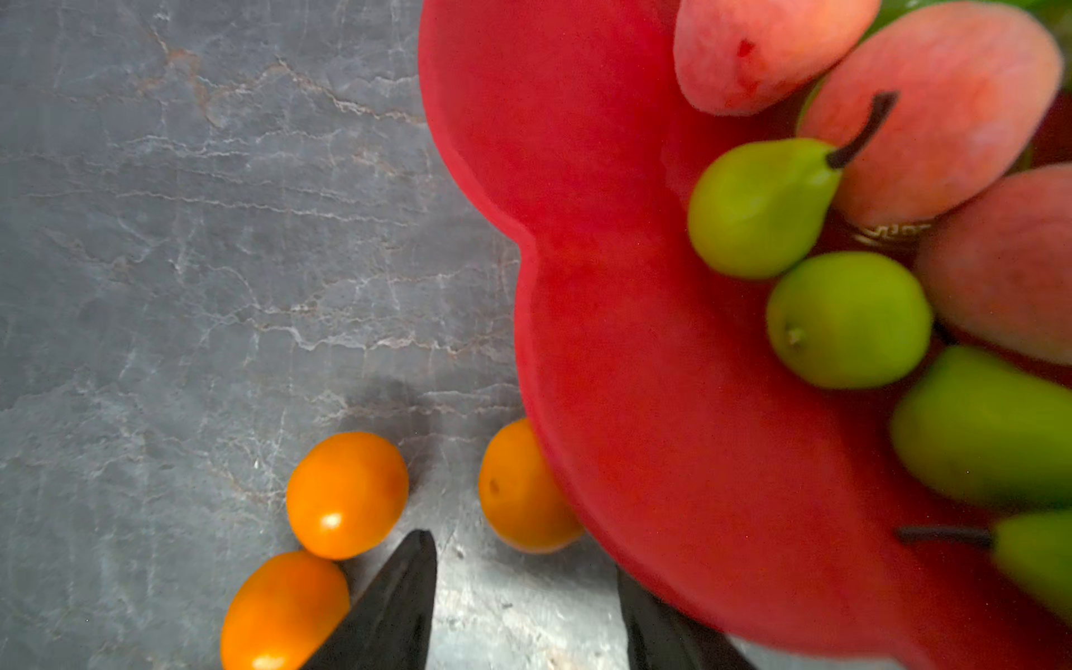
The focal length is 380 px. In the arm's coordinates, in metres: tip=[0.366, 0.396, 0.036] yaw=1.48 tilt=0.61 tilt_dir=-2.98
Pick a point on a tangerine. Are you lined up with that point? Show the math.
Tangerine: at (522, 487)
Where the gripper would land if lowered vertically: (527, 548)
Gap right in the image ≈ 0.000 m
Gap up in the image ≈ 0.015 m
Image right, in the arm's axes = (cos(yaw), sin(yaw)) = (cos(1.48), sin(1.48)) = (0.091, 0.996)
Image up, in the arm's axes = (-sin(yaw), cos(yaw)) = (-0.996, 0.091)
Move = gap right · image right + gap up · image up = 0.000 · (0.091, 0.996) + 0.015 · (-0.996, 0.091) = (-0.015, 0.001) m
Target = tip + move = (0.366, 0.396) + (-0.015, 0.001) = (0.351, 0.397) m
Length of the move = √((-0.015)² + 0.001²) = 0.015 m
Lined up (within 0.02 m)? 0.015 < 0.02, so yes
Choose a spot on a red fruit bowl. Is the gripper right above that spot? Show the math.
Red fruit bowl: at (580, 301)
Where the gripper would land if lowered vertically: (527, 548)
Gap right in the image ≈ 0.015 m
Gap up in the image ≈ 0.055 m
Image right, in the arm's axes = (cos(yaw), sin(yaw)) = (cos(1.48), sin(1.48)) = (0.091, 0.996)
Image up, in the arm's axes = (-sin(yaw), cos(yaw)) = (-0.996, 0.091)
Move = gap right · image right + gap up · image up = 0.015 · (0.091, 0.996) + 0.055 · (-0.996, 0.091) = (-0.053, 0.020) m
Target = tip + move = (0.366, 0.396) + (-0.053, 0.020) = (0.313, 0.416) m
Length of the move = √((-0.053)² + 0.020²) = 0.057 m
Lined up (within 0.02 m)? 0.057 ≥ 0.02, so no
